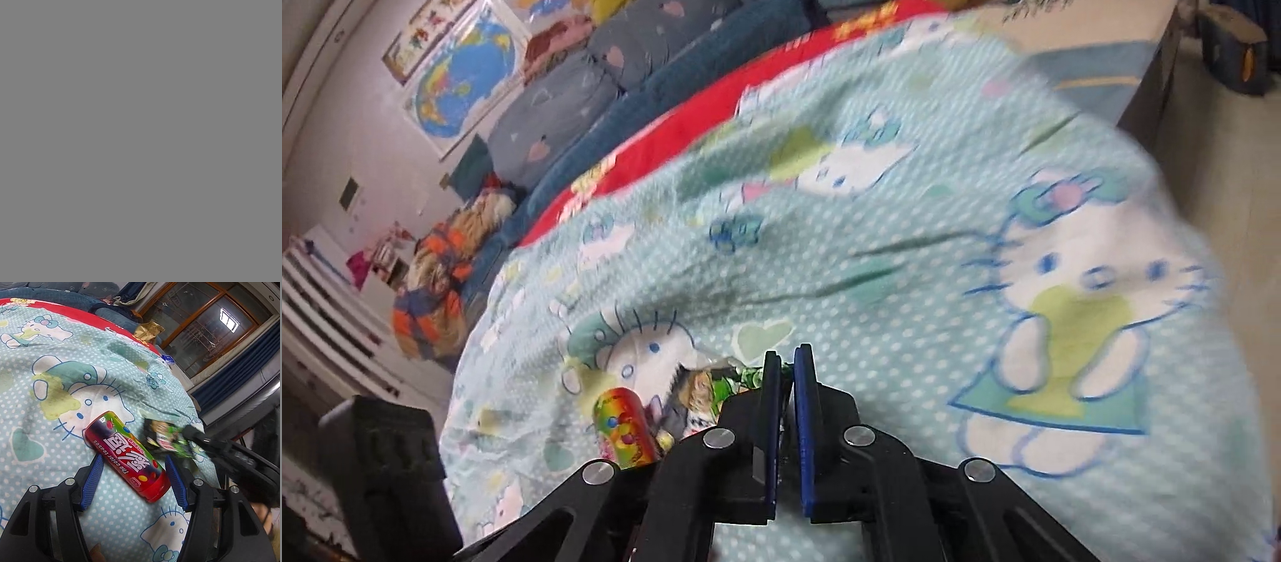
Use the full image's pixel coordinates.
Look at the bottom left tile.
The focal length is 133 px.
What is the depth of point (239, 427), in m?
1.416
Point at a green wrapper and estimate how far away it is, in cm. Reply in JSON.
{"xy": [165, 439], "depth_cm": 14.2}
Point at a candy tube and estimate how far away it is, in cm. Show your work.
Location: (127, 454)
Edge pixels: (115, 470), (142, 444)
Span in pixels = sqrt((142 - 115)**2 + (470 - 444)**2) = 37 px
True span ~ 3.2 cm
Depth = focal length * true span / span in pixels = 133 * 3.2 / 37 = 11.5 cm
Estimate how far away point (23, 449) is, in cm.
7.0
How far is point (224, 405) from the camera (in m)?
1.746
